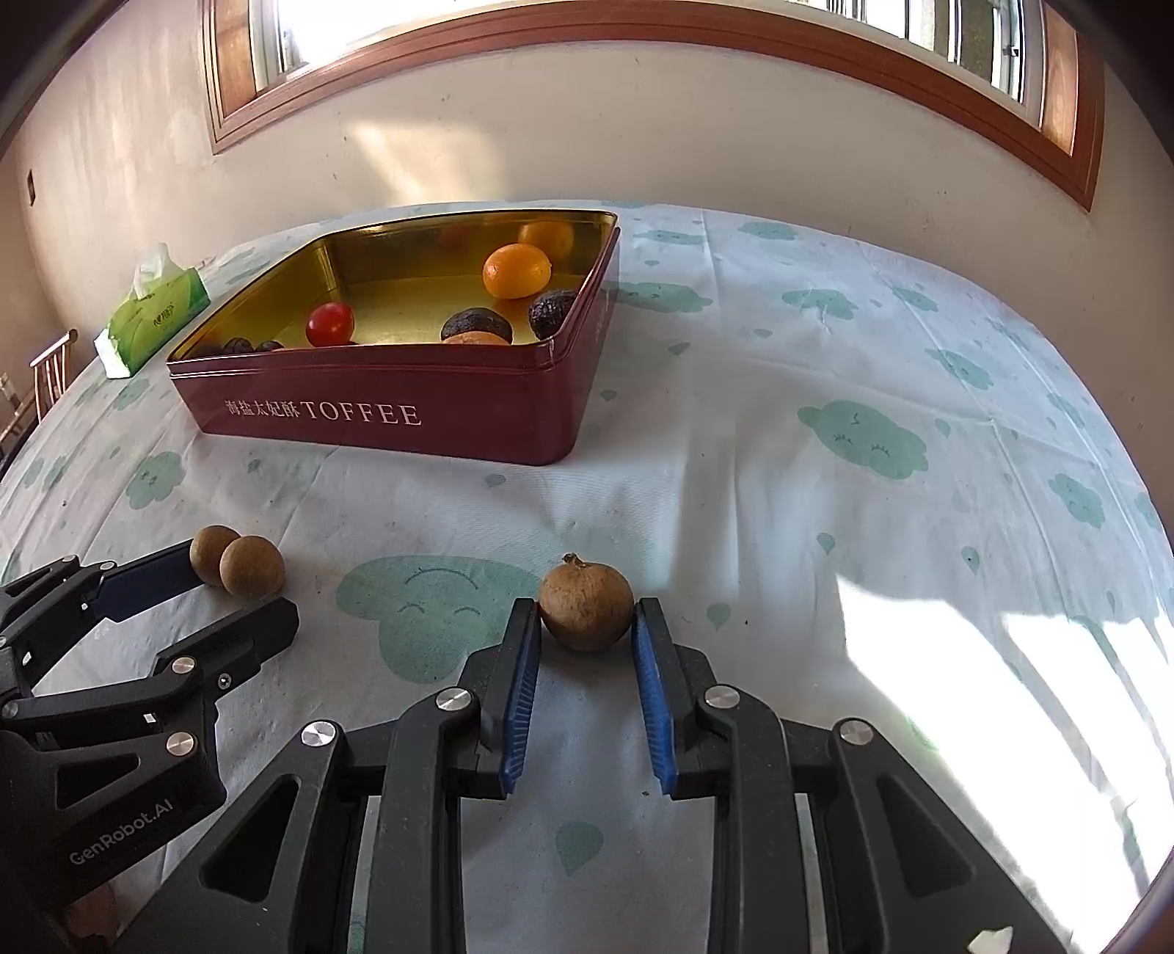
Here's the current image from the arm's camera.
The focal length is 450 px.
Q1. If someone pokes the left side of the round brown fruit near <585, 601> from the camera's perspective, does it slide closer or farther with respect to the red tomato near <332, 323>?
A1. farther

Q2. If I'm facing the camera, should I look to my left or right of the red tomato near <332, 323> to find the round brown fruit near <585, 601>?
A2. left

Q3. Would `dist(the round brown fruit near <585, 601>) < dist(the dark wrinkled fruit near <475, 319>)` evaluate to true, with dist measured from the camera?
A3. yes

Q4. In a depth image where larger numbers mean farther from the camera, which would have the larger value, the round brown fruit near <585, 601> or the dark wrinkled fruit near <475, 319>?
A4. the dark wrinkled fruit

